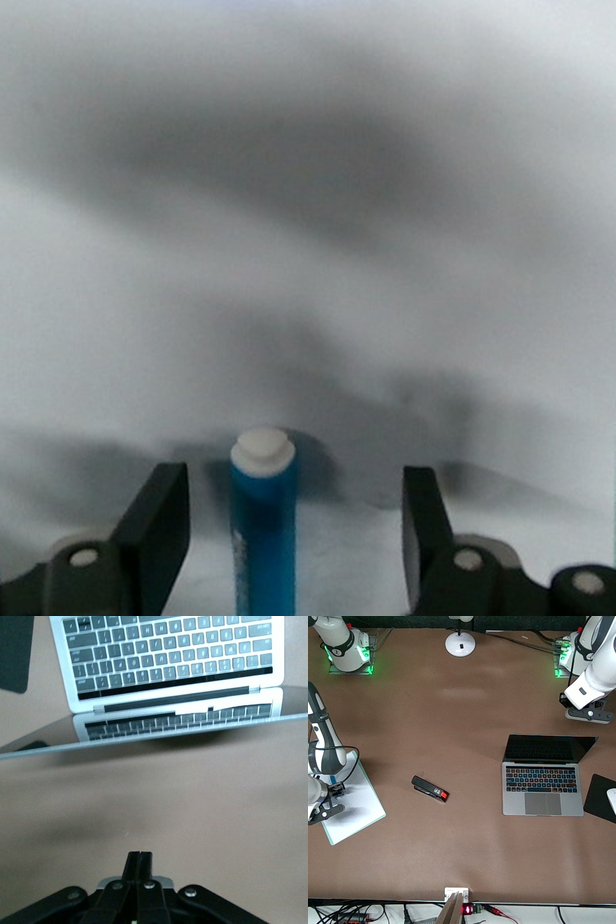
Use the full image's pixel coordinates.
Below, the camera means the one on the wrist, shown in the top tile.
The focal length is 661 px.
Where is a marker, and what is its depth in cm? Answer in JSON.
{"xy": [263, 550], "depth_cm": 16.1}
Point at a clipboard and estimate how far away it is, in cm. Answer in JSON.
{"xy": [222, 107], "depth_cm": 13.9}
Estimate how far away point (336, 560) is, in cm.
17.7
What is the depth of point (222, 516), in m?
0.17
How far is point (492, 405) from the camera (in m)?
0.16
